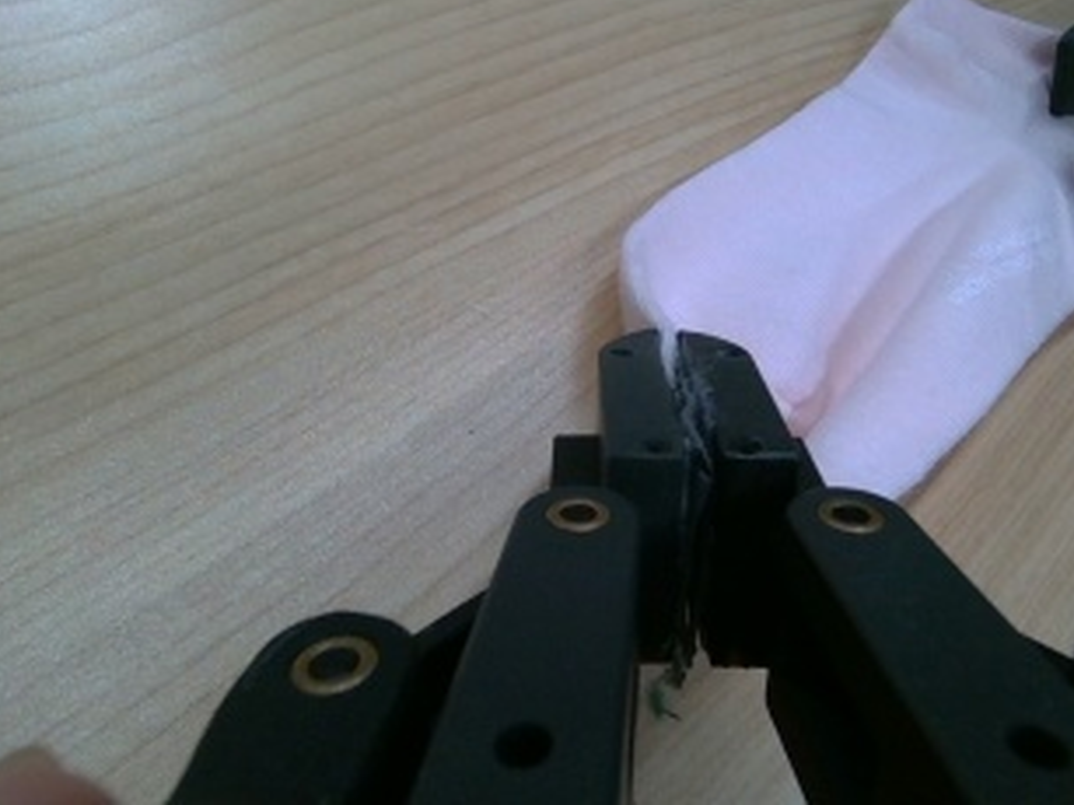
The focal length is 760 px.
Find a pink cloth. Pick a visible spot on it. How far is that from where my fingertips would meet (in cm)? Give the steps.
Where the fingertips would meet: pixel (659, 398), depth ≈ 11.2 cm
Pink cloth: pixel (886, 246), depth ≈ 14.8 cm
Forward = object depth - fingertip depth = 14.8 - 11.2 = 3.6 cm
Right of the fingertips ≈ 4.8 cm
Down from the fingertips ≈ -2.9 cm
Straight-line distance = sqrt(forward^2 + right^2 + down^2) = sqrt(3.6^2 + 4.8^2 + (-2.9)^2) = 6.7 cm
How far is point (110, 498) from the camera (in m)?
0.090
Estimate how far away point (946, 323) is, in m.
0.134
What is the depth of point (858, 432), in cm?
11.5
